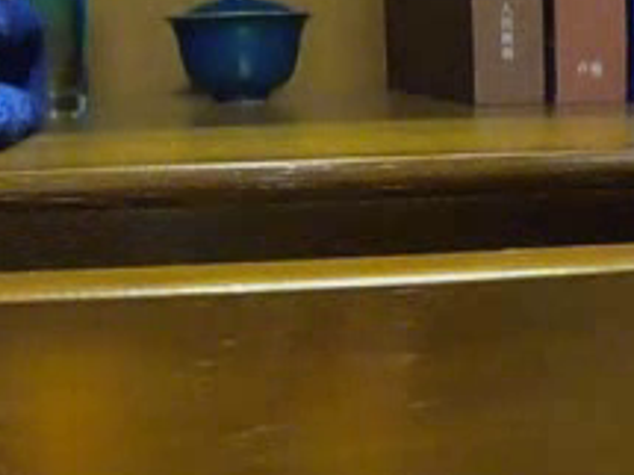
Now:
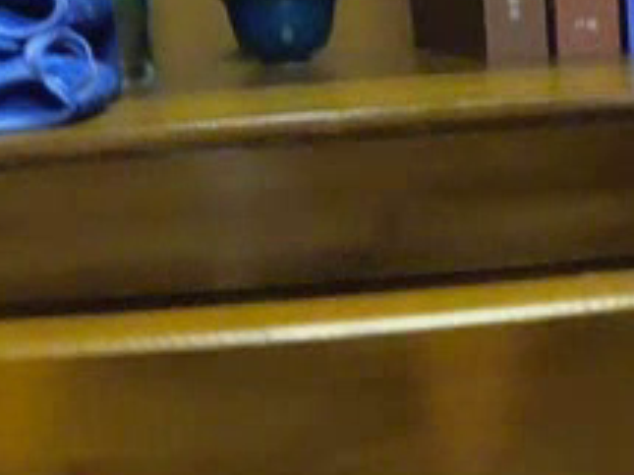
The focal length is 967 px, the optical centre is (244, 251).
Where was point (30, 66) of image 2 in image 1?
out of view
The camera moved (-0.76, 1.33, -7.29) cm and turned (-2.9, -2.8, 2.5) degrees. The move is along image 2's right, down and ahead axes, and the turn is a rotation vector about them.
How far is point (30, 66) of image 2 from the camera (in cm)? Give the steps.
In image 1: out of view, so can't triangulate
Estimated depth ~ 32.0 cm
